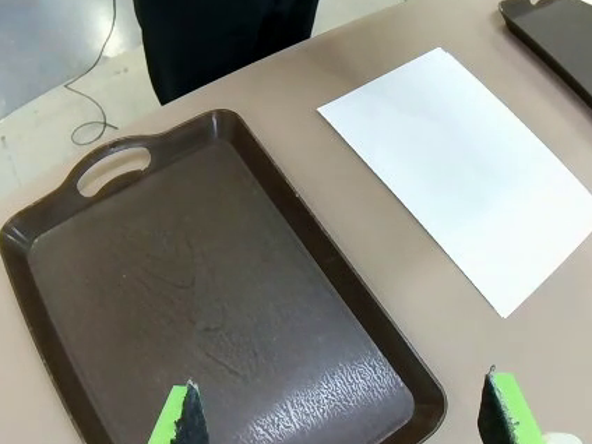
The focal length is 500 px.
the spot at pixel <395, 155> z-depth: 56cm
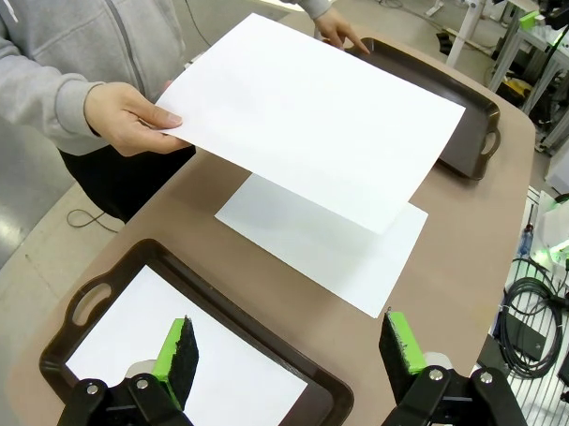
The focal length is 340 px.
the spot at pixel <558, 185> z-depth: 170cm
